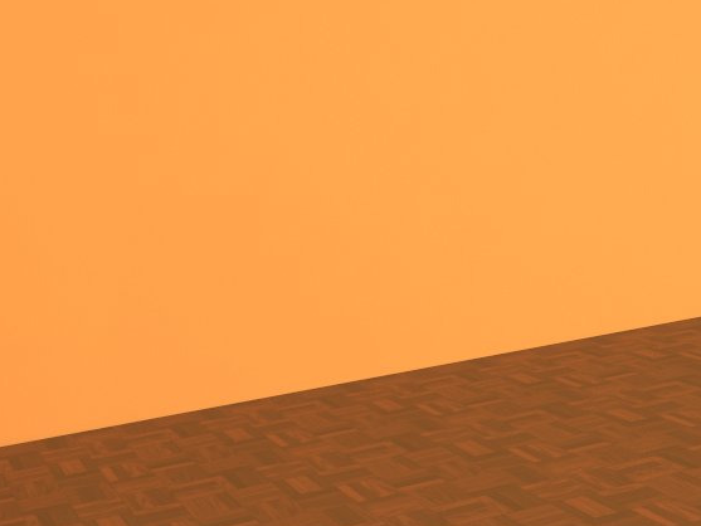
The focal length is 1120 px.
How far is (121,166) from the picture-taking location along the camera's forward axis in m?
2.87

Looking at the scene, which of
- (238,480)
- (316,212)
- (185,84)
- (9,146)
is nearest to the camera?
(238,480)

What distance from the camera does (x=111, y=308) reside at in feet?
9.52

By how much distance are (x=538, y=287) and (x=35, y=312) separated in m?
1.52

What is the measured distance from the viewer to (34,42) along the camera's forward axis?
2739 millimetres

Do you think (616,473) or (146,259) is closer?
(616,473)

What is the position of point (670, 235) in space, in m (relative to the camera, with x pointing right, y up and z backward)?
(1.01, 0.09, -3.65)

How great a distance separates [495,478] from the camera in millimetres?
2395

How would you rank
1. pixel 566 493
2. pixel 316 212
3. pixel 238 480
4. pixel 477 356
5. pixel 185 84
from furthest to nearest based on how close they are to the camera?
pixel 477 356 → pixel 316 212 → pixel 185 84 → pixel 238 480 → pixel 566 493

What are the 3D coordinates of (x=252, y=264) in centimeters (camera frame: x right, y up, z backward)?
(-27, -1, -306)

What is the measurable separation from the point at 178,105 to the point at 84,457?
94 cm

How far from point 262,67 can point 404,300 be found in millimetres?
795

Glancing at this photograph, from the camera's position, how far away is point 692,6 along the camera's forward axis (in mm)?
3593

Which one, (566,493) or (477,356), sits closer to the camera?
(566,493)

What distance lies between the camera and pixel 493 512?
2.21 metres

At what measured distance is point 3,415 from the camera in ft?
9.23

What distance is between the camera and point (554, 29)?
11.1ft

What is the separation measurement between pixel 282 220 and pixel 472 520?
1162 mm

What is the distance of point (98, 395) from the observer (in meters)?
2.91

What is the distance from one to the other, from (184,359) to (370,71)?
37.7 inches

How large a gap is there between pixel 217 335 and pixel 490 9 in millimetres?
1240

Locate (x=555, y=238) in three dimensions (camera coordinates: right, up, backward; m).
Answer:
(0.62, 0.08, -3.47)

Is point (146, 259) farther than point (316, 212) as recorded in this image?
No
